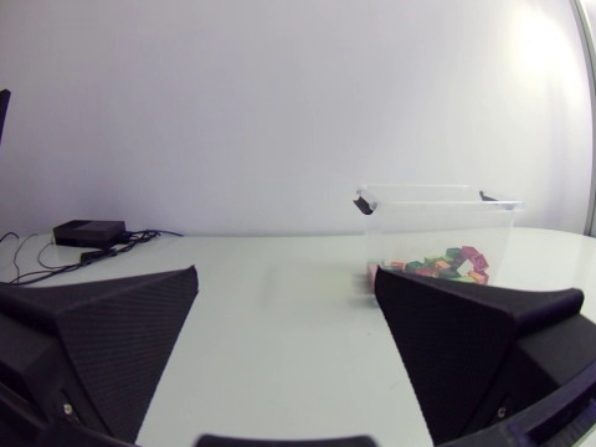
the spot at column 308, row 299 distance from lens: 47.1 centimetres.
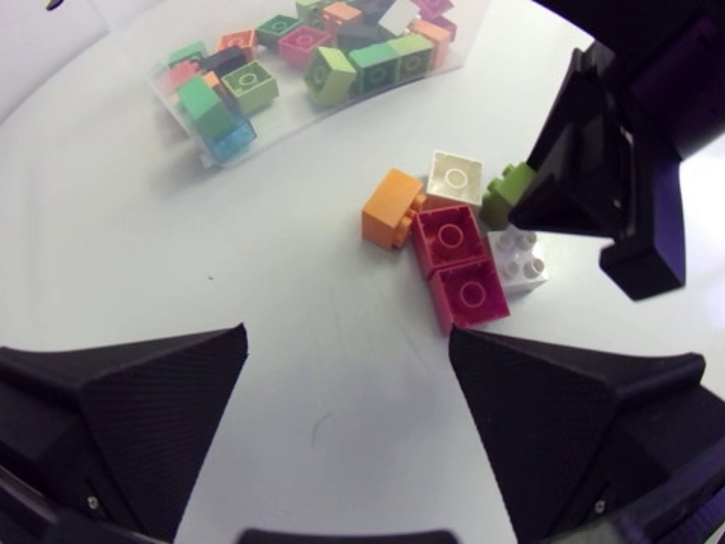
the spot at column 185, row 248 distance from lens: 19.3 centimetres.
